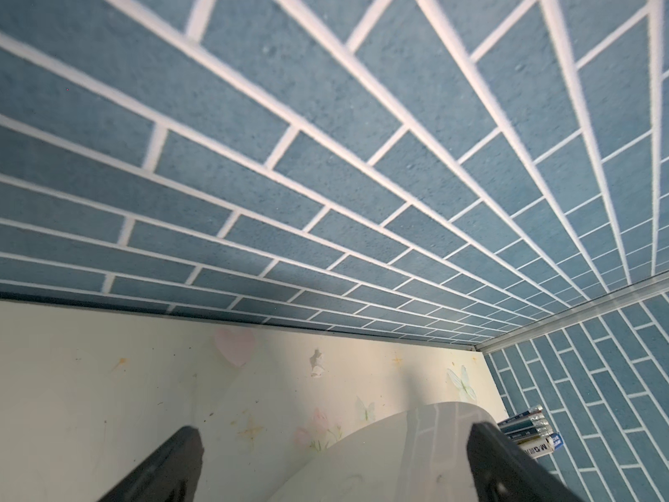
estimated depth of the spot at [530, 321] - 0.77m.
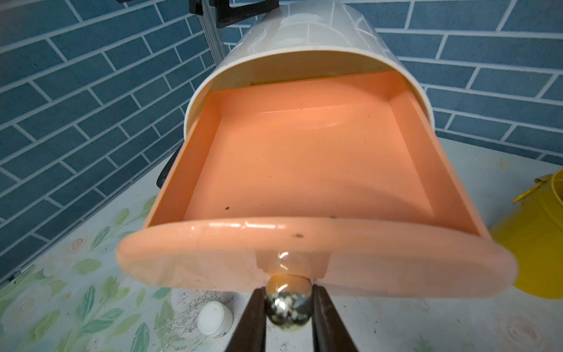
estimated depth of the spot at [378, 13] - 0.38m.
